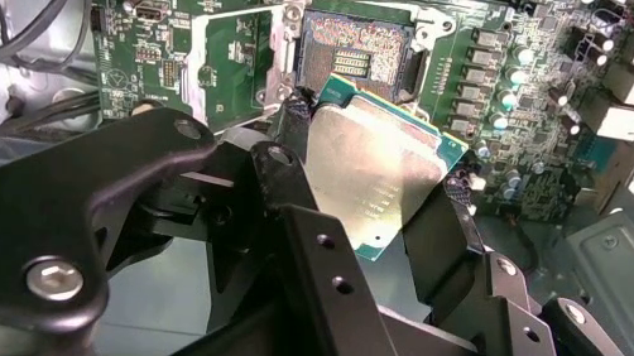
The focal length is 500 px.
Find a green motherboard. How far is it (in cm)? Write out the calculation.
Position in the image: (474, 8)
Endpoints: (97, 56), (623, 56)
Apparent size = 623 - 97 = 526 px
Actual size ~ 29.3 cm
Distance = focal length * actual size / apparent size = 500 * 29.3 / 526 = 27.9 cm
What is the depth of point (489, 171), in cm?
30.2
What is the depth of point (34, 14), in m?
0.28
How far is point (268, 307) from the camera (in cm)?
8.0
